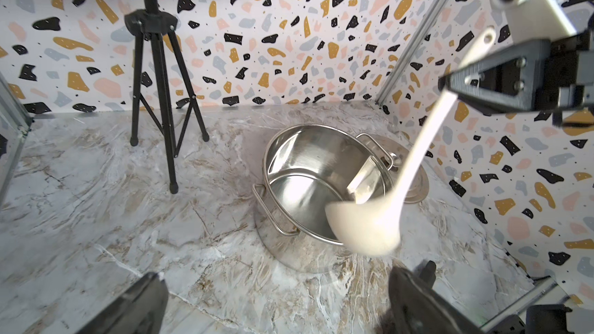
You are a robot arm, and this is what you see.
[request] left or right to line up w/ the cream-white ladle-like spoon at <364, 225>?
[reply] right
[request] please estimate depth for the cream-white ladle-like spoon at <364, 225>
I need it in cm.
[reply] roughly 24.6 centimetres
